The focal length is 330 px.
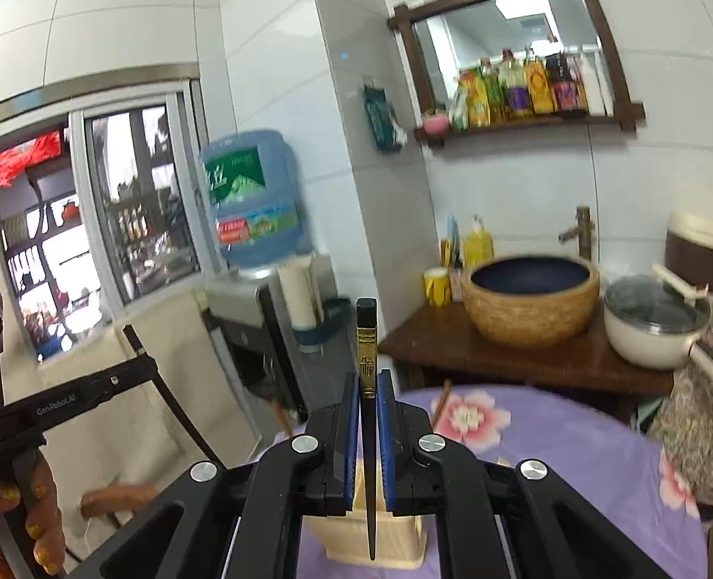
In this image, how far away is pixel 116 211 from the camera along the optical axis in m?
0.857

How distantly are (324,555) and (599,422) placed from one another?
1.614 ft

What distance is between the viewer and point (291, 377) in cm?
91.2

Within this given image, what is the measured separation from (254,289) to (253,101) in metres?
0.677

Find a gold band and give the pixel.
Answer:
(368, 347)

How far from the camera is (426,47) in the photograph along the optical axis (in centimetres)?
91.8

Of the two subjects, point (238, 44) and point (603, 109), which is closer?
point (603, 109)

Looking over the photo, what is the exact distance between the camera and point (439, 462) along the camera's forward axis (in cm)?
6.8

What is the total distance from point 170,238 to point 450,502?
1.201 meters

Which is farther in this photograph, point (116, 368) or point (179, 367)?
point (179, 367)

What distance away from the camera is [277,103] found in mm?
902

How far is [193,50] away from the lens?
871 millimetres

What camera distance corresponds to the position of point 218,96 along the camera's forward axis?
3.262 feet

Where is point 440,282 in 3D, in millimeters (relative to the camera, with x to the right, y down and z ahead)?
(276, -24, 1062)

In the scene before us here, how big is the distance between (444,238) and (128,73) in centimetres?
128.3

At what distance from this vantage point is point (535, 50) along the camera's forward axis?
26.42 inches

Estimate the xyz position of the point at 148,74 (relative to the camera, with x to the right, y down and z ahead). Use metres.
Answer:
(-0.712, -0.730, 0.769)

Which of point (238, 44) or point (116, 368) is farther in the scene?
point (238, 44)
